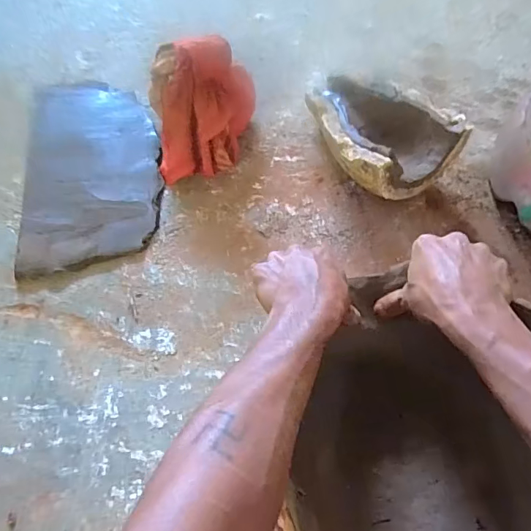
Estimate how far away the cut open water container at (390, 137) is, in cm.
66.2
